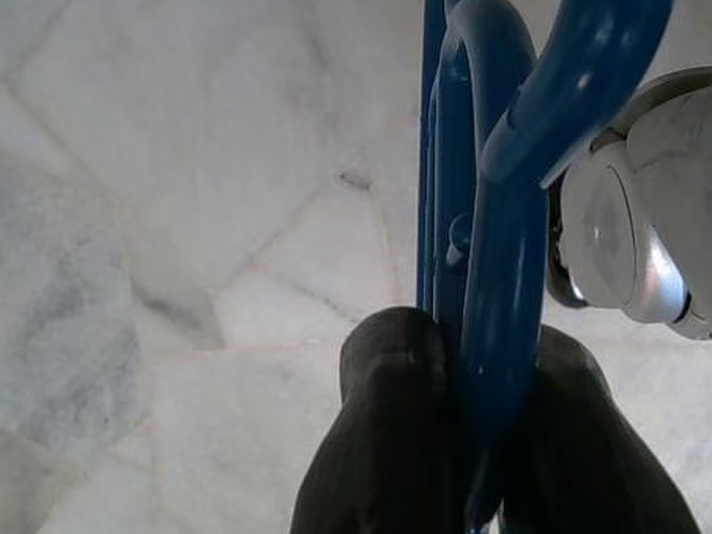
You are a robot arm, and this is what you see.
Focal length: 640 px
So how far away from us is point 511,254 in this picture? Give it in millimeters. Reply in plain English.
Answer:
The camera is separated from point 511,254 by 65 mm.
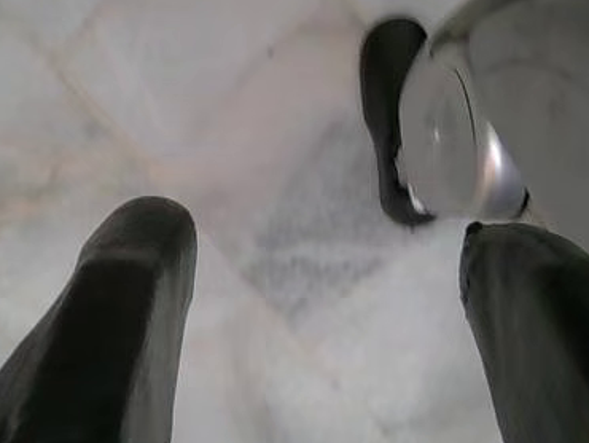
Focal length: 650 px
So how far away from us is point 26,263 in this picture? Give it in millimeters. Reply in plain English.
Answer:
The camera is separated from point 26,263 by 653 mm.
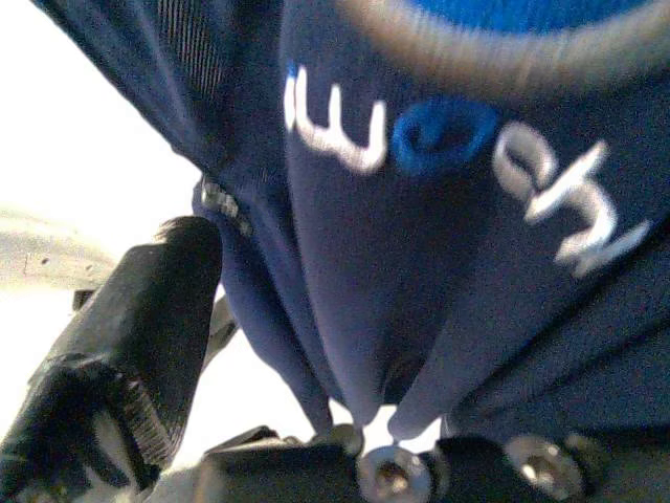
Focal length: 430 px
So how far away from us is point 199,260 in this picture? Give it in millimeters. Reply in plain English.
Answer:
The camera is separated from point 199,260 by 79 mm.
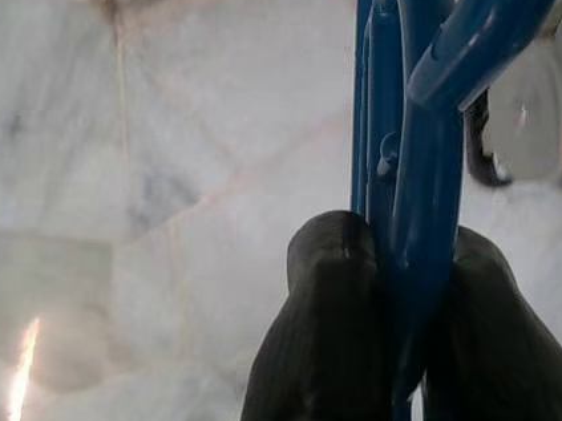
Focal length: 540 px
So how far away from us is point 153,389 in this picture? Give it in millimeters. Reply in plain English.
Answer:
The camera is separated from point 153,389 by 844 mm.
